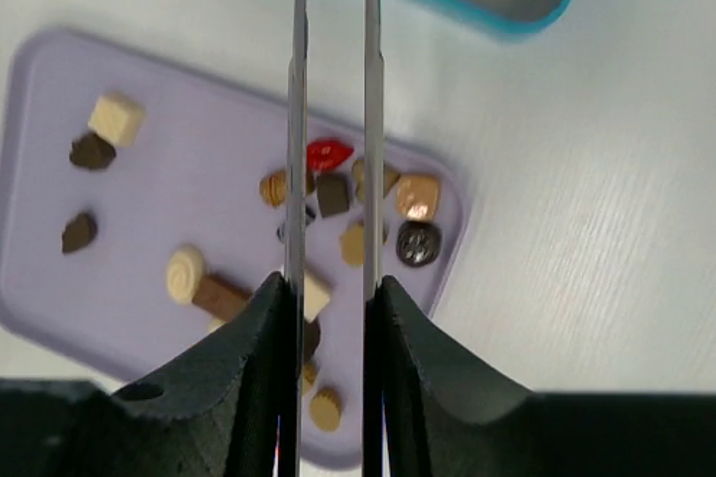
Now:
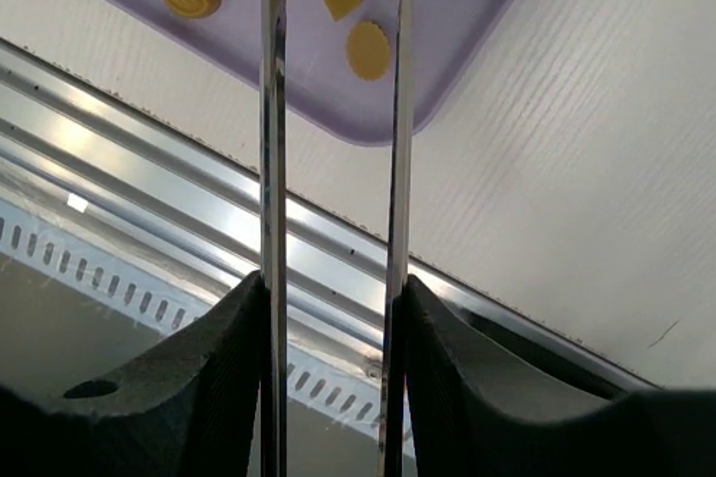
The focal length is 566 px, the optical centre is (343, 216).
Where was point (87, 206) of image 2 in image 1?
out of view
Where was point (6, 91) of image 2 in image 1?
hidden
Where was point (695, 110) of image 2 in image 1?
hidden
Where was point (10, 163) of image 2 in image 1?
out of view
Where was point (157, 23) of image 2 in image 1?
hidden
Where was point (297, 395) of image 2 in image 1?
out of view
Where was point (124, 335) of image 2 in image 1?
out of view
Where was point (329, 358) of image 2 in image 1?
out of view
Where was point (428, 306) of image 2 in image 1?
on the gripper
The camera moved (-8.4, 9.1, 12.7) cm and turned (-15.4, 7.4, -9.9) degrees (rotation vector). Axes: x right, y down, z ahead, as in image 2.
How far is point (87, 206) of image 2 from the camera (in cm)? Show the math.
Same point in image 1: out of view, so can't triangulate
Depth by eye: about 32.5 cm
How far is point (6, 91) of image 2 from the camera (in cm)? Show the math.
Same point in image 1: hidden, so can't triangulate
Depth by eye: about 30.2 cm
